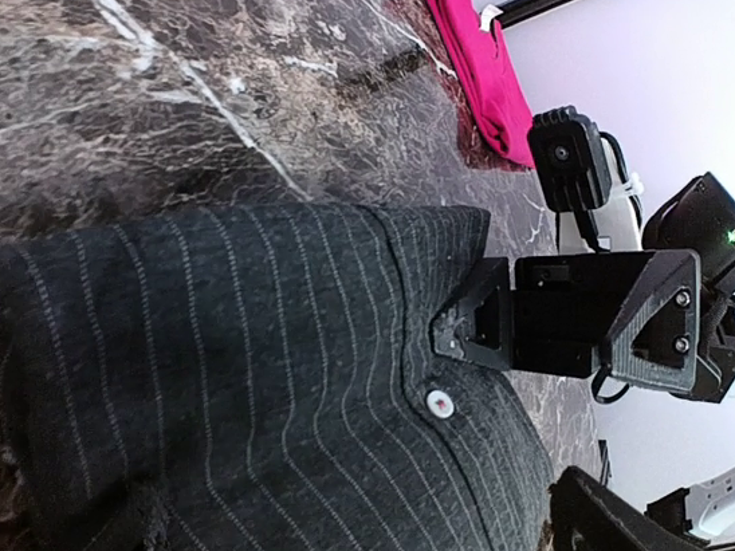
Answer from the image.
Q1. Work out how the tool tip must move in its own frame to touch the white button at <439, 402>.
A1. right 1.4 inches, down 1.8 inches, forward 3.4 inches

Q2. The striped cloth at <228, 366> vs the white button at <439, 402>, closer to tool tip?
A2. the striped cloth

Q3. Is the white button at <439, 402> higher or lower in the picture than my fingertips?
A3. higher

